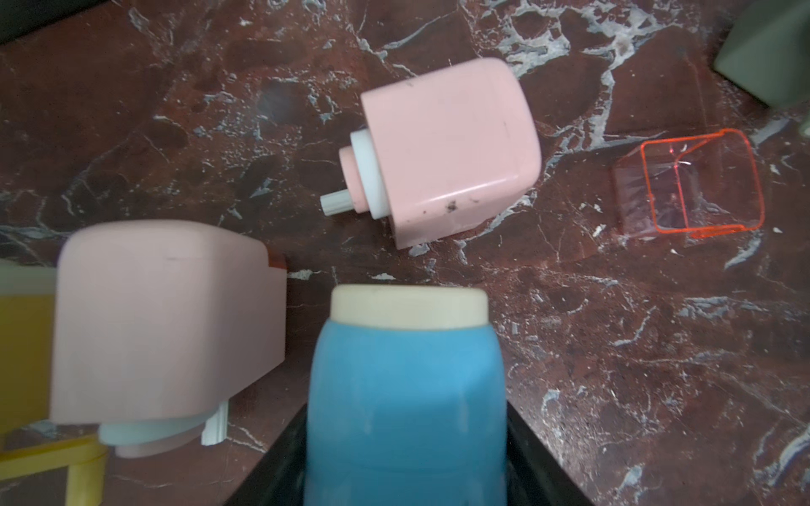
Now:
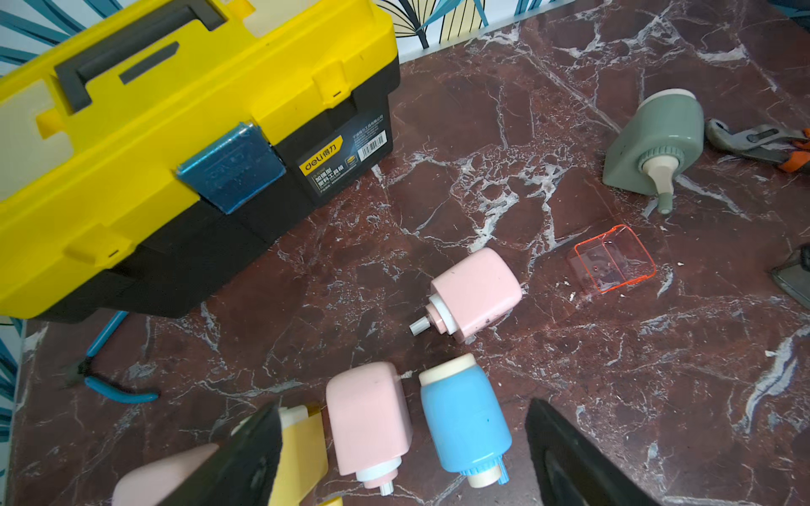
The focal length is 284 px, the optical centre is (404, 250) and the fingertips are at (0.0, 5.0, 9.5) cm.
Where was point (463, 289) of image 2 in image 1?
[423, 128]
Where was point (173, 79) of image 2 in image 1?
out of view
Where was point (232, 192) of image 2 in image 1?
out of view
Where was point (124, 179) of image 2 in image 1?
out of view
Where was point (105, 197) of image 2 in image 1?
out of view
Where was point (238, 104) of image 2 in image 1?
out of view
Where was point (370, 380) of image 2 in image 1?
[157, 250]
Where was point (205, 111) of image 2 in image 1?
out of view
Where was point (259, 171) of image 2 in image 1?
out of view
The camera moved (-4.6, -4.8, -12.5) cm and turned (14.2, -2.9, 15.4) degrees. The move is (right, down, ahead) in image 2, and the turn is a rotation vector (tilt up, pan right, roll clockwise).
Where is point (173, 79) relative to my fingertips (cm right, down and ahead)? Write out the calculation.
In image 1: out of view, so can't triangulate
Depth ≈ 20.7 cm
Right of the camera ≈ -16.9 cm
Down from the camera ≈ -11.8 cm
Offset = (right, down, depth) - fingertips = (-16.9, -11.8, 20.7) - (0.0, 5.0, 9.5) = (-16.9, -16.8, 11.2) cm
Between the fingers? no
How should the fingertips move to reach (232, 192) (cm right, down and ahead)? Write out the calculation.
In image 1: out of view, so can't triangulate
Depth ≈ 24.1 cm
Right of the camera ≈ -14.6 cm
Down from the camera ≈ -4.7 cm
Offset = (right, down, depth) - fingertips = (-14.6, -4.7, 24.1) - (0.0, 5.0, 9.5) = (-14.6, -9.7, 14.6) cm
Between the fingers? no
